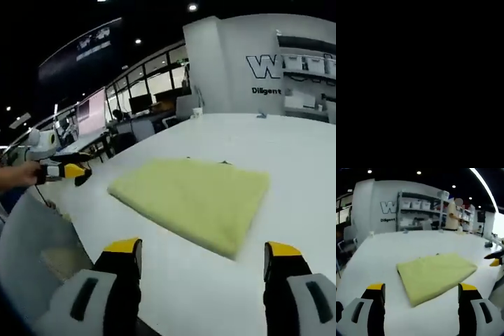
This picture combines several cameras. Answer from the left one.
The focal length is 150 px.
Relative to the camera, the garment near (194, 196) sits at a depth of 29.1 centimetres.
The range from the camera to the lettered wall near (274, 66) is 155.9 centimetres.
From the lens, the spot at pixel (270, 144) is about 41.0 centimetres away.
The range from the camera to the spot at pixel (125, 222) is 27.9 centimetres.
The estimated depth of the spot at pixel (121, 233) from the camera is 25.4 centimetres.
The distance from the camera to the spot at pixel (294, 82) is 144.1 centimetres.
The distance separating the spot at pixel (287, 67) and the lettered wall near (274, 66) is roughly 59.1 centimetres.
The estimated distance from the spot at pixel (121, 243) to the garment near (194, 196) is 21.6 centimetres.
